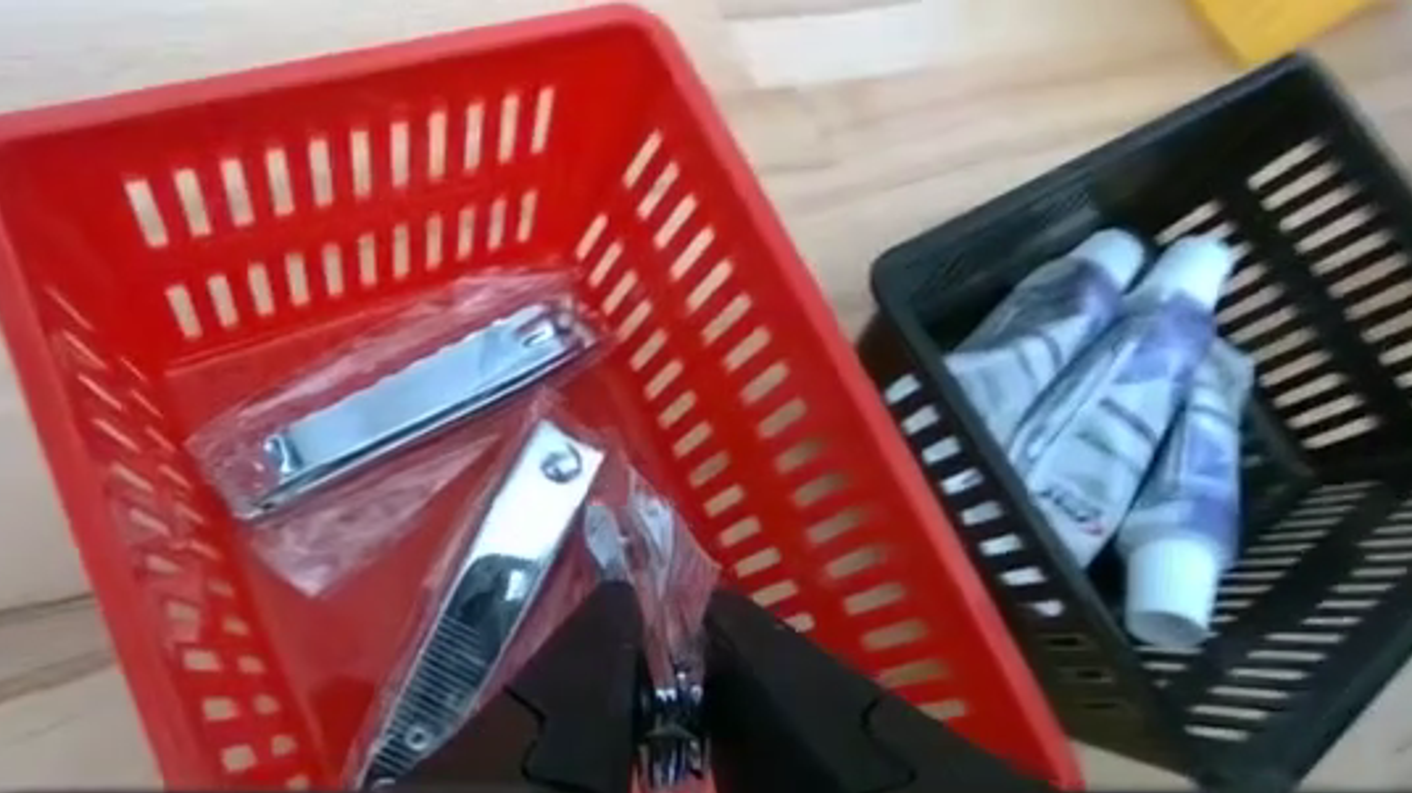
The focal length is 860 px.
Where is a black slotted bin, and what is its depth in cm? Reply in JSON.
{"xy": [1260, 169], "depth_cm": 21.8}
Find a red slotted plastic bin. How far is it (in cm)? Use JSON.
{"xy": [201, 212], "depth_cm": 13.8}
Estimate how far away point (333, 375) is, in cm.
16.0
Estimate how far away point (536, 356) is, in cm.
17.1
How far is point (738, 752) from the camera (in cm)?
8.5
